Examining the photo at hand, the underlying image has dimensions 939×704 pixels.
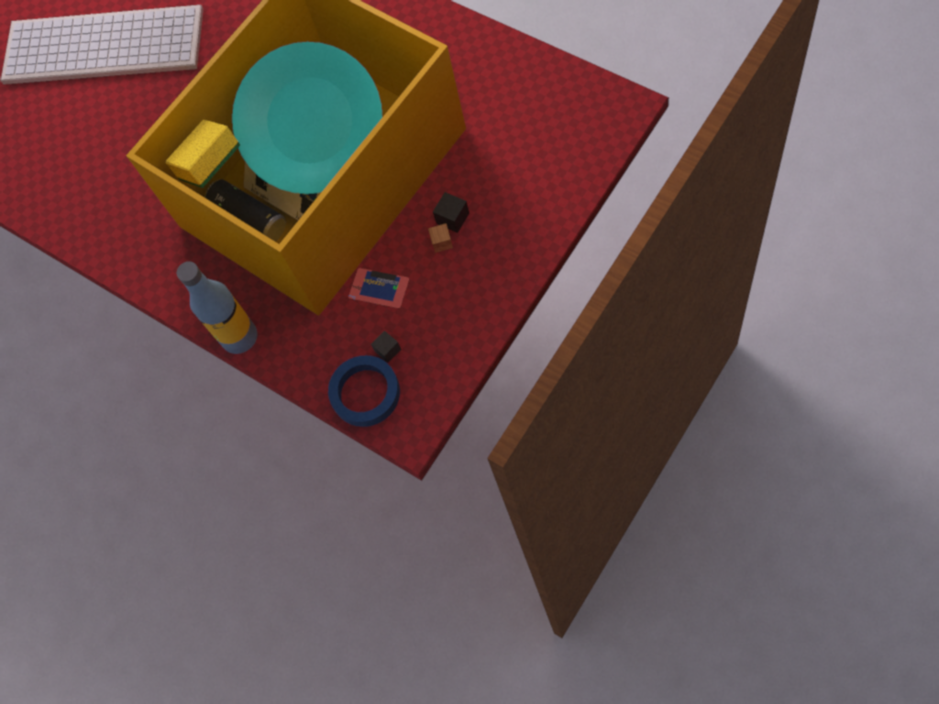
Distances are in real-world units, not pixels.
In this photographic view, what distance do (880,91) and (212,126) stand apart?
1.759 m

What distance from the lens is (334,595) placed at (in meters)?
2.474

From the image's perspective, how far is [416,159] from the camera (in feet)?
5.900

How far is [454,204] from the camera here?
1.793 metres

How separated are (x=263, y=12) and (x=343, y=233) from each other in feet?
1.221

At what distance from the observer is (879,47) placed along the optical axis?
9.246 ft

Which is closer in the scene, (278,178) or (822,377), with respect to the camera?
(278,178)

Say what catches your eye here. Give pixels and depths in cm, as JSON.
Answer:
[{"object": "card", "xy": [379, 288], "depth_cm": 179.8}, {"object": "can", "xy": [246, 209], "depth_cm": 181.9}]

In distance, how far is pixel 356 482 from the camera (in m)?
2.564

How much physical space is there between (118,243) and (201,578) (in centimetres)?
92.9

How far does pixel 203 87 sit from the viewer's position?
5.707 ft

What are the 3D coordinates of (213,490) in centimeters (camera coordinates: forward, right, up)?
(259.9, -58.2, -31.5)

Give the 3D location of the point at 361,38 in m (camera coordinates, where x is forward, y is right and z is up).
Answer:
(1.829, -0.172, 0.500)

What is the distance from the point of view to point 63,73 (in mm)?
2022

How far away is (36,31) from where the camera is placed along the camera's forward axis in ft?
6.766

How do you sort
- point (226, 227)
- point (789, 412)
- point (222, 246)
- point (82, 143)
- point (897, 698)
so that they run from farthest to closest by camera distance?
point (789, 412), point (897, 698), point (82, 143), point (222, 246), point (226, 227)

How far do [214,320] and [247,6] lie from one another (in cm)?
68.3

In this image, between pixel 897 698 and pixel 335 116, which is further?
pixel 897 698
